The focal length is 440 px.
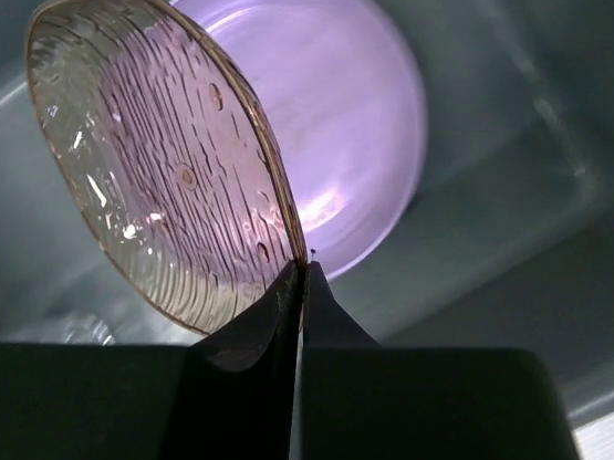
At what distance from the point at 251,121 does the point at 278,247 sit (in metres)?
0.048

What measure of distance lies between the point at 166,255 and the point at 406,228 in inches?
6.59

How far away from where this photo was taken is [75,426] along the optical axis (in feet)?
0.103

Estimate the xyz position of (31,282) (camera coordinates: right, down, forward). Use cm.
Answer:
(-21.9, 4.2, 35.1)

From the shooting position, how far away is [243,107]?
0.143m

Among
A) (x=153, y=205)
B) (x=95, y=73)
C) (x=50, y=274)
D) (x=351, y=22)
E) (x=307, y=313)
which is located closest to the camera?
(x=307, y=313)

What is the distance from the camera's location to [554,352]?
0.196 m

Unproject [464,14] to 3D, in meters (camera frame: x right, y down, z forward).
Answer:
(0.104, -0.142, 0.277)

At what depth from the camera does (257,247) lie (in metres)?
0.172

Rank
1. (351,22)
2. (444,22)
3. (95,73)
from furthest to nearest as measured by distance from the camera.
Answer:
1. (444,22)
2. (351,22)
3. (95,73)

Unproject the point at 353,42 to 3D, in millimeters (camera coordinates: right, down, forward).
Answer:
(27, -111, 252)

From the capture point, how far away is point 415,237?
0.992 feet

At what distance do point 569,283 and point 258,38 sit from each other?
0.771 ft

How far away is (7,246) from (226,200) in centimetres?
27.4

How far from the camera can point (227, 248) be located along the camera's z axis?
18.2 cm

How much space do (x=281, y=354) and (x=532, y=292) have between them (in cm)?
22.7

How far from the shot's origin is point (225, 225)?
6.98 inches

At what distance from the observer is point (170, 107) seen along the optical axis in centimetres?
16.3

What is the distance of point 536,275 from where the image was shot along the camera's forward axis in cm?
26.6

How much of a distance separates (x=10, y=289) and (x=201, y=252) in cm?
25.3

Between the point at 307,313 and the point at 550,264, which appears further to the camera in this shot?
the point at 550,264

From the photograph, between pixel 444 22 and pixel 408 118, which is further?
pixel 444 22

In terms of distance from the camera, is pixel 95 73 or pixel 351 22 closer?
pixel 95 73
